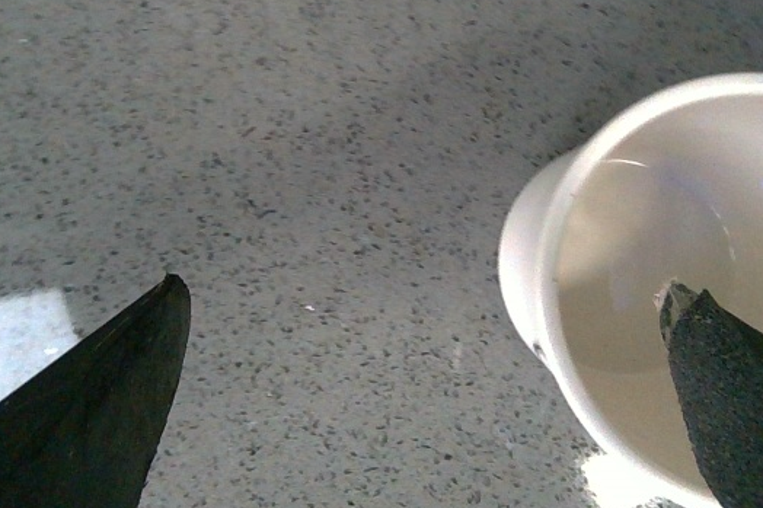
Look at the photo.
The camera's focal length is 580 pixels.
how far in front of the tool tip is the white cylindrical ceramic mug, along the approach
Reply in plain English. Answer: The remaining forward travel before the fingers are even with the white cylindrical ceramic mug is 3.7 inches.
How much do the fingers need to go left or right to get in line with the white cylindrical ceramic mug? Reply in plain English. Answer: The lateral shift required before the jaws line up with the white cylindrical ceramic mug is 4.2 inches to the right.
